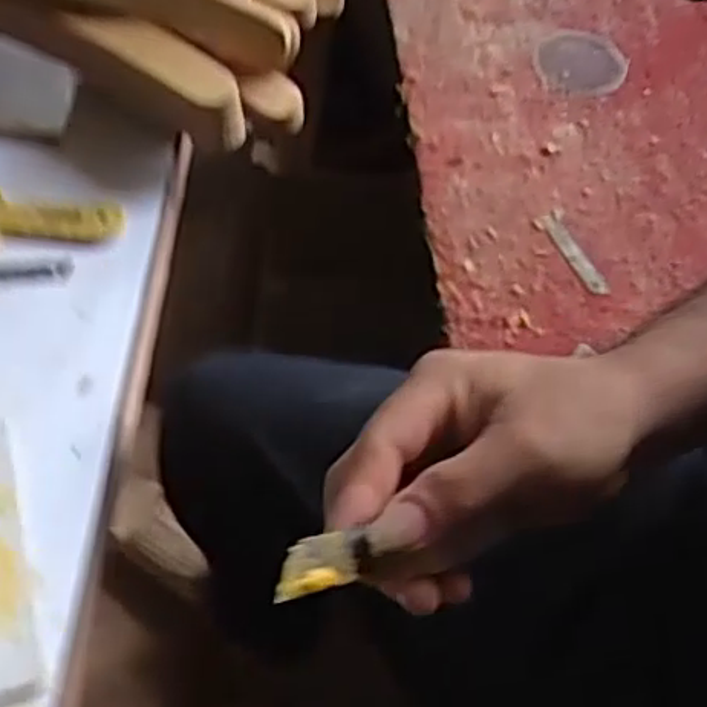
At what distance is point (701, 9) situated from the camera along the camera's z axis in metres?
1.031

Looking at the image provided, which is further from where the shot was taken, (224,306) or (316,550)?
(224,306)

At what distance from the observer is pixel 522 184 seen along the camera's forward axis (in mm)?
867

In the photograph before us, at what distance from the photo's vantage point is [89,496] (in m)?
0.600

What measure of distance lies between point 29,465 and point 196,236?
1.808 feet

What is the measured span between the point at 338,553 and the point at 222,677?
75.7 centimetres

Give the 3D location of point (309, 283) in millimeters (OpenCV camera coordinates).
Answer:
(-55, -87, 1183)

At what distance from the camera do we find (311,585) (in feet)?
0.982

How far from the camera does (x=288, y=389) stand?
599mm

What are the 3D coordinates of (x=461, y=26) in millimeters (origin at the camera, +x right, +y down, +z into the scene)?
(114, -344, 999)

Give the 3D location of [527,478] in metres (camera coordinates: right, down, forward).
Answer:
(0.060, 0.043, 0.319)

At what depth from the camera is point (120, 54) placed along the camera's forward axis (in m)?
0.738

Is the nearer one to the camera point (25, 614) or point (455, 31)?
point (25, 614)

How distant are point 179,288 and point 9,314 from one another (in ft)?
1.511

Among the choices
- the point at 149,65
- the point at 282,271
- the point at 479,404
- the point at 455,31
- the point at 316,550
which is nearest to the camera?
the point at 316,550

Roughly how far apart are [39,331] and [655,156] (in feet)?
1.956

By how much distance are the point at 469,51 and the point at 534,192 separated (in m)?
0.203

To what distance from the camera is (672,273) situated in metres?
0.818

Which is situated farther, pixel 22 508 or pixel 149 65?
pixel 149 65

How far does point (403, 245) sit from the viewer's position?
1.178 meters

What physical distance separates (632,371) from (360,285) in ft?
2.810

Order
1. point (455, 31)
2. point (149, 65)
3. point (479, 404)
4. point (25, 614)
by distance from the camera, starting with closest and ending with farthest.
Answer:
point (479, 404), point (25, 614), point (149, 65), point (455, 31)

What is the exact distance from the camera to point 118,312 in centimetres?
69.2
